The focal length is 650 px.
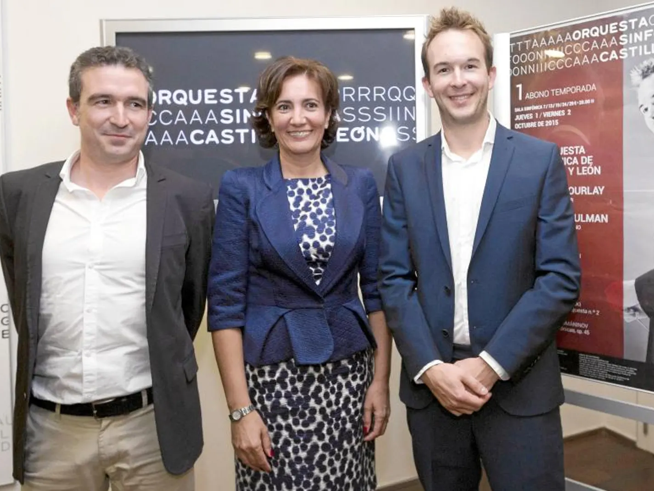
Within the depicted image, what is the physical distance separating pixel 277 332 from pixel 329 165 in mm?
531

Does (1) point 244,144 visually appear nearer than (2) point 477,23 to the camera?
No

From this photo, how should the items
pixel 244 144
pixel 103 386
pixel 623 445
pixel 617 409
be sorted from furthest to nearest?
pixel 623 445 → pixel 244 144 → pixel 617 409 → pixel 103 386

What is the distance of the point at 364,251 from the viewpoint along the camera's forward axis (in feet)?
6.50

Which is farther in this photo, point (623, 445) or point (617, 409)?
point (623, 445)

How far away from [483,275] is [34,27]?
2041mm

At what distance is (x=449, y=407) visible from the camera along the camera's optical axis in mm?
1717

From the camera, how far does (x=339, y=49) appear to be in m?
2.46

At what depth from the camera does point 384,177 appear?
2554 millimetres

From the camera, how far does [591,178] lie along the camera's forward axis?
2.07m

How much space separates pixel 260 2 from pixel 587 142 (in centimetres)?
169

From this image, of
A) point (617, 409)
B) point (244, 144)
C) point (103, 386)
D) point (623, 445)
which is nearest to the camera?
point (103, 386)

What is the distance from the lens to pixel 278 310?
1862 millimetres

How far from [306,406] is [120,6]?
6.35ft

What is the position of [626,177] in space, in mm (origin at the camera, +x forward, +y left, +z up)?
(1975, -910, 206)

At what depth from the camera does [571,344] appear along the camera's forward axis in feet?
7.01

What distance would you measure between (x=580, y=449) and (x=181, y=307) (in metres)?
3.05

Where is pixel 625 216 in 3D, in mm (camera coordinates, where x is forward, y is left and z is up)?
(1982, -909, 90)

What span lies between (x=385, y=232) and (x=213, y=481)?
1850 mm

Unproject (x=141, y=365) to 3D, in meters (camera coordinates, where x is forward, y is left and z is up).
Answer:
(1.74, 0.49, -0.32)

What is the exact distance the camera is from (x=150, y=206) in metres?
1.75

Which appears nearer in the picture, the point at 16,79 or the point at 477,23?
the point at 477,23

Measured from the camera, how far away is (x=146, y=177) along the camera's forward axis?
1.80m
